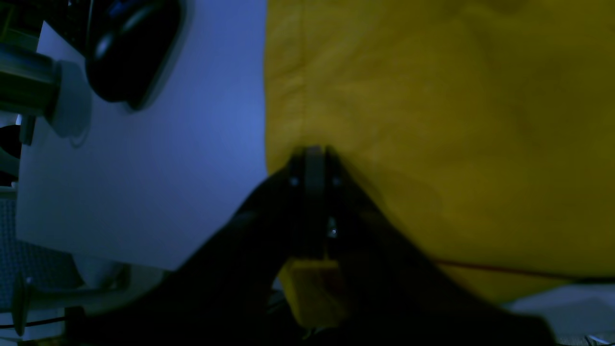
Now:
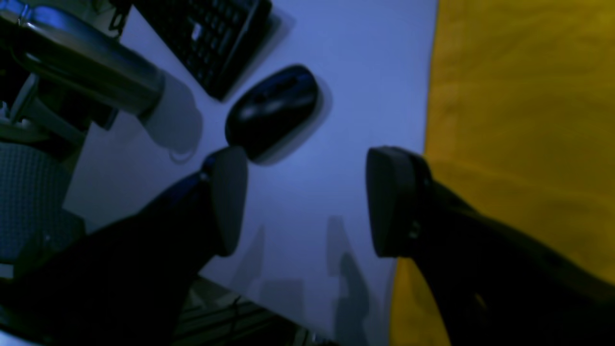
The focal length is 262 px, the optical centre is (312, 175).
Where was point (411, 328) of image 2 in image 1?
hidden
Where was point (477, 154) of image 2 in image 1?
out of view
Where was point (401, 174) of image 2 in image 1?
moved
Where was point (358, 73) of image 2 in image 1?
out of view
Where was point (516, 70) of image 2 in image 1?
out of view
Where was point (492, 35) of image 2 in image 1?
out of view
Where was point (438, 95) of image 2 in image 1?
out of view
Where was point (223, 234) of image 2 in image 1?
on the gripper
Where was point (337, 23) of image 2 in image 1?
out of view
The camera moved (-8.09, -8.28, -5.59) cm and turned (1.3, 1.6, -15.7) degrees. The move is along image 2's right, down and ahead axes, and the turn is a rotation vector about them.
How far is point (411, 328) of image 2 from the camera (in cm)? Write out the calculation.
Same point in image 1: hidden, so can't triangulate
Depth by eye ≈ 16.6 cm
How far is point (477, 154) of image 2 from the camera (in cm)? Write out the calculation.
Same point in image 1: out of view, so can't triangulate
Depth by eye ≈ 17.6 cm
